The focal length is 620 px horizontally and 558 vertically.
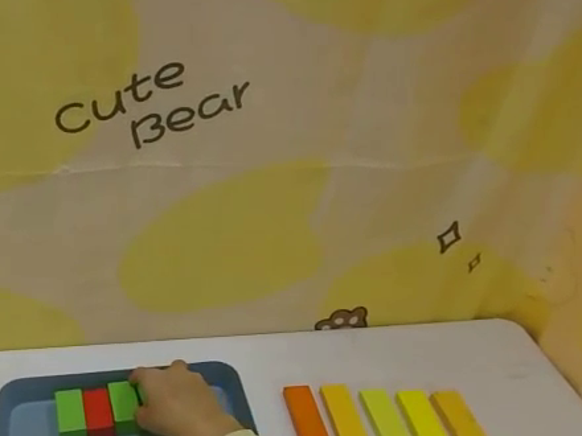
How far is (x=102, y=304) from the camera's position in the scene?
2.321 feet

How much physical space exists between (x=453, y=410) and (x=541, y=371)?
143 mm

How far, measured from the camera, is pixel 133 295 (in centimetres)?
71.2

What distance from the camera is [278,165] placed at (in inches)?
26.76

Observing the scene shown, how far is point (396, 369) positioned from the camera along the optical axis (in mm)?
794

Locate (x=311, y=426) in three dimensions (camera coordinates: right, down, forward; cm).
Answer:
(2.4, 25.3, 68.8)

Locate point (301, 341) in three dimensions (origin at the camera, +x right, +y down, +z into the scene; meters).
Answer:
(0.014, 0.177, 0.821)

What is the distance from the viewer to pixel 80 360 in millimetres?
685

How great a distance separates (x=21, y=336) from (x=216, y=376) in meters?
0.25

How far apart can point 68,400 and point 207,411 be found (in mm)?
197

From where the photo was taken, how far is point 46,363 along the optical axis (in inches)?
26.64

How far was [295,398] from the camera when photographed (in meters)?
0.72

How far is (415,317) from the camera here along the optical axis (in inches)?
34.36

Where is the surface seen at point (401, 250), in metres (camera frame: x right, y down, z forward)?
(0.126, 0.045, 0.801)

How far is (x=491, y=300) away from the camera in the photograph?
35.41 inches
